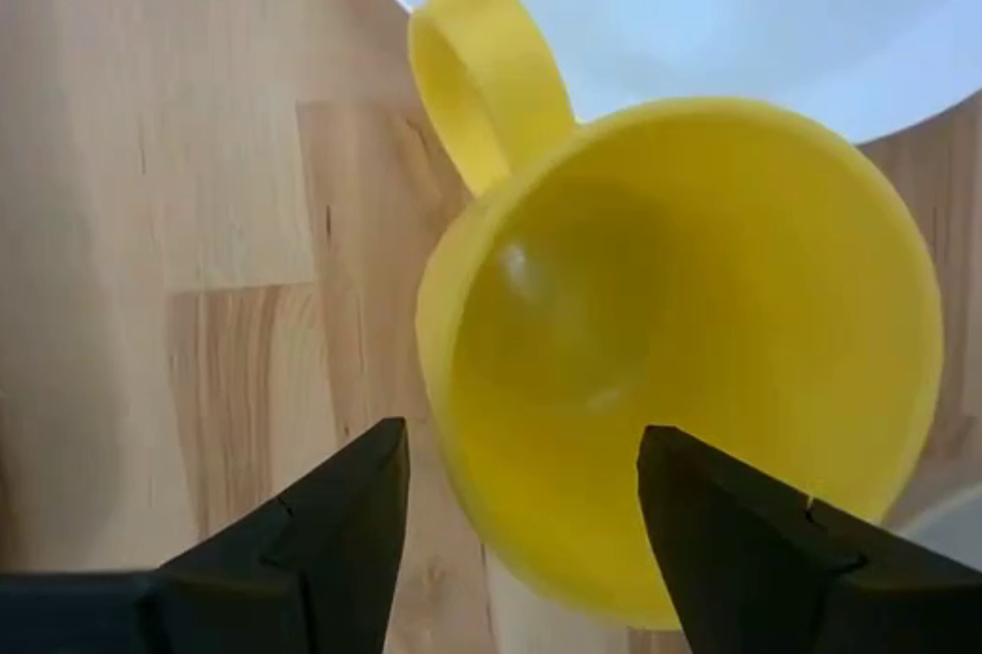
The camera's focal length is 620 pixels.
I want a half-size crop that excludes the part of the round white plate seen at (x=867, y=57). Which half do I discard, left or right? Answer: Right
To drop the round white plate seen at (x=867, y=57) out of the shot soonest, which way should the camera pan, left or right? Answer: Left
